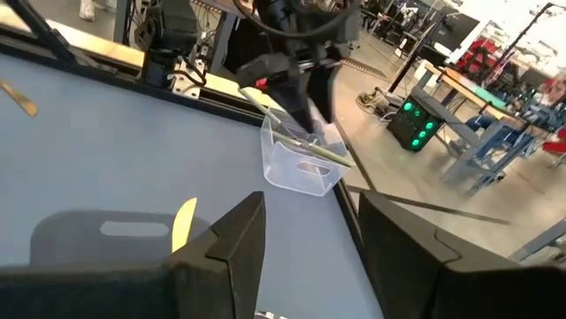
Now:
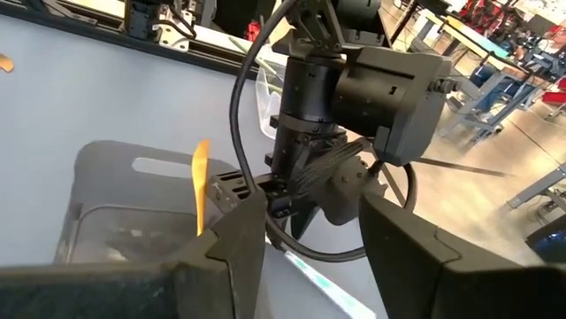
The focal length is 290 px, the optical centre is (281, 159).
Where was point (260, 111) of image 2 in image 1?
[264, 156]
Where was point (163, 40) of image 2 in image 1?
[176, 88]
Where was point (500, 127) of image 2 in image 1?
[503, 174]
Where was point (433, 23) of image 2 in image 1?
[432, 73]
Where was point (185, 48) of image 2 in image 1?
[196, 95]
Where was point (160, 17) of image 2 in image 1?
[175, 67]
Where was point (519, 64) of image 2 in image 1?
[517, 114]
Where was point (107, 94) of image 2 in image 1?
[120, 138]
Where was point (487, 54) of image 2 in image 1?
[485, 103]
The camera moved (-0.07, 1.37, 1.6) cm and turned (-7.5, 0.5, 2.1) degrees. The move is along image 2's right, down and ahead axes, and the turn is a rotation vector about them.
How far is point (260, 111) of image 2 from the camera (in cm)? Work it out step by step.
Match in image 1: (264, 156)
Lens distortion: small
Without the rotation = (264, 156) rotated by (7.5, -0.5, -2.1) degrees = (260, 118)
Shift in y = 118 - 111 = 7 px, too small to triangulate
Estimated depth ≈ 49.5 cm
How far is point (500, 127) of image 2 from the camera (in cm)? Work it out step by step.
Match in image 1: (503, 174)
Lens distortion: small
Without the rotation = (503, 174) rotated by (7.5, -0.5, -2.1) degrees = (500, 128)
Shift in y = 128 - 127 = 1 px, too small to triangulate
Estimated depth ≈ 390.2 cm
